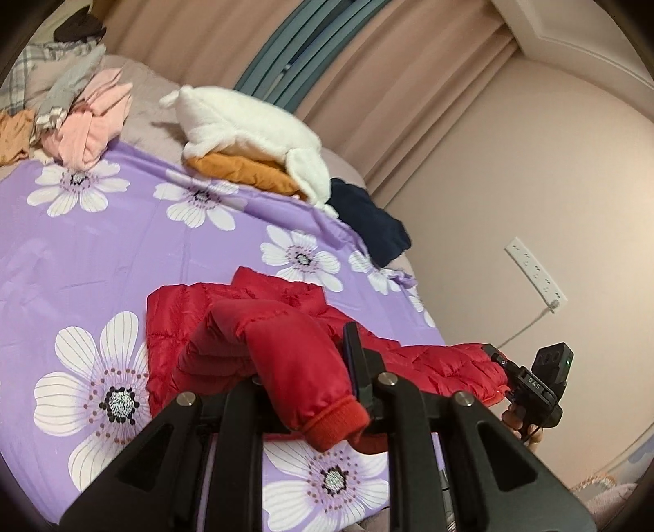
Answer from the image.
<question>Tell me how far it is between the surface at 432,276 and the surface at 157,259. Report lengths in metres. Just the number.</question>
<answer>1.34</answer>
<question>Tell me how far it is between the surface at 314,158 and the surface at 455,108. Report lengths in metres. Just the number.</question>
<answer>1.33</answer>
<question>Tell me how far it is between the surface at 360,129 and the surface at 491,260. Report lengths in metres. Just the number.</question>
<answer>1.04</answer>
